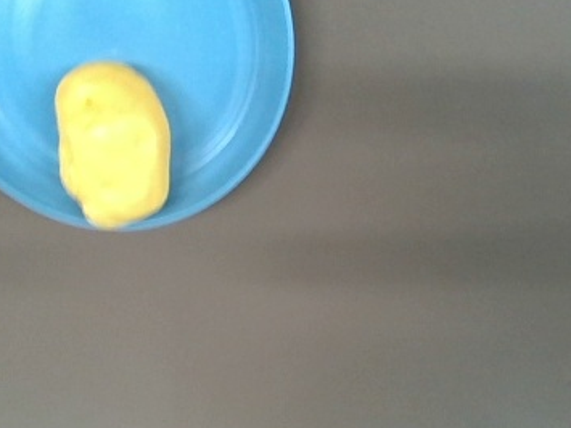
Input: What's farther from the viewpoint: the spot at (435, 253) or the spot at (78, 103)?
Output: spot at (435, 253)
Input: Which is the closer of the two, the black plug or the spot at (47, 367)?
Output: Not in view
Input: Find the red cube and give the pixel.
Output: Red cube not visible
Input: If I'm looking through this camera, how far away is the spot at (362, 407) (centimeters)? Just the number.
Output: 45.0
